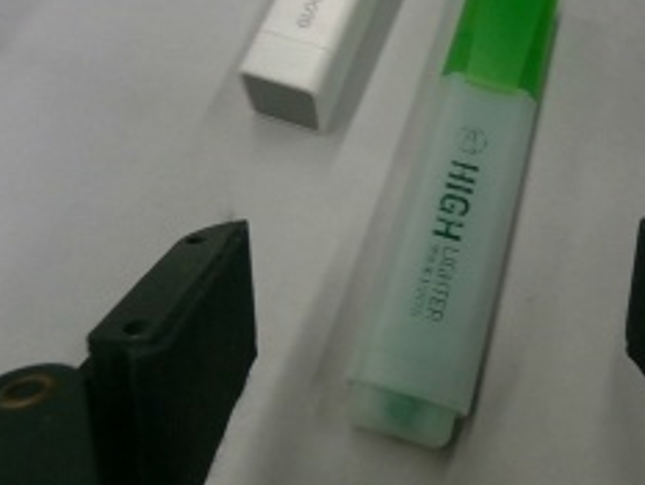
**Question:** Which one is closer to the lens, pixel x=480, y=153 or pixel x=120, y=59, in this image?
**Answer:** pixel x=480, y=153

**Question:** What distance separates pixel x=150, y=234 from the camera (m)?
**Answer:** 0.144 metres

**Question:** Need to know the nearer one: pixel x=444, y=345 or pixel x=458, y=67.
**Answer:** pixel x=444, y=345

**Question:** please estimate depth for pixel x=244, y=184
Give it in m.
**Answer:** 0.146 metres

